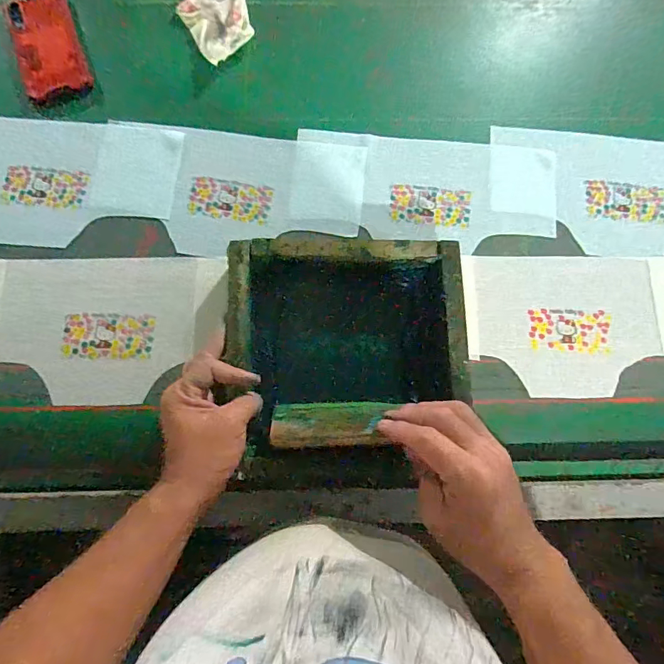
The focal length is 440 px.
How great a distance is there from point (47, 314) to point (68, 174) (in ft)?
0.586

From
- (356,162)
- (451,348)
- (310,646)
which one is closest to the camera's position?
(310,646)

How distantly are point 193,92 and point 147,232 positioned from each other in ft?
0.749

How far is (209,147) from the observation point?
0.553 m

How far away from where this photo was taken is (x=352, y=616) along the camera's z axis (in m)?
0.296

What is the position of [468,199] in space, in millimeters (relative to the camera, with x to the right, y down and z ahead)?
(169, -165, 549)

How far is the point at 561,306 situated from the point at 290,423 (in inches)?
13.98

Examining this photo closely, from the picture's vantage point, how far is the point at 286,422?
0.401 metres

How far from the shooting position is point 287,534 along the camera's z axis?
39.4cm

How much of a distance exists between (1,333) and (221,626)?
16.30 inches

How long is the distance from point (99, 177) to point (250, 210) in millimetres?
193

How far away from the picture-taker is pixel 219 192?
21.50 inches

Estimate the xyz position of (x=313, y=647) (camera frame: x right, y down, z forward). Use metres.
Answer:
(-0.011, 0.194, 0.274)

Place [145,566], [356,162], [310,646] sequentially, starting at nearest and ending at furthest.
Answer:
1. [310,646]
2. [145,566]
3. [356,162]

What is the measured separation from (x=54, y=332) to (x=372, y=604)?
1.435 ft

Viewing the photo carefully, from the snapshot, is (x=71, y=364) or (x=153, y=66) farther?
(x=153, y=66)

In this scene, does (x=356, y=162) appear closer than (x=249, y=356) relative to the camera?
No

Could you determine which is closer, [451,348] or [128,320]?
[451,348]

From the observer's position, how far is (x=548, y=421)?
49.9cm

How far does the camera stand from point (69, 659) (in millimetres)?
321

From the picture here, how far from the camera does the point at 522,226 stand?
1.782 feet

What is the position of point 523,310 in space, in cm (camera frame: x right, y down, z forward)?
(22.5, -2.6, 52.1)

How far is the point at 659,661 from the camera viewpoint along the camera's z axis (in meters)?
0.781
